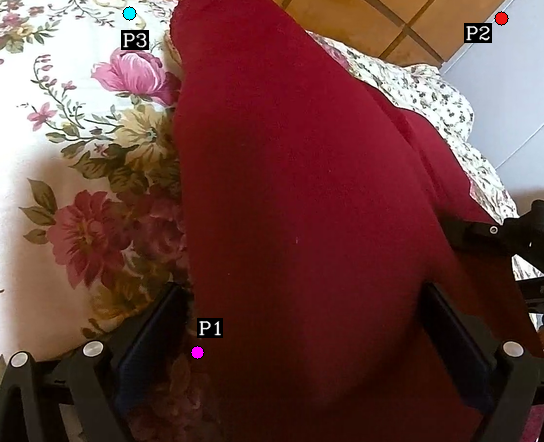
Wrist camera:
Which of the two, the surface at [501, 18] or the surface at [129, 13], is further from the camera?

The surface at [501, 18].

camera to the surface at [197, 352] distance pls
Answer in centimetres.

10.1 cm.

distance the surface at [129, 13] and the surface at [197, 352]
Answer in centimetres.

26.9 cm.

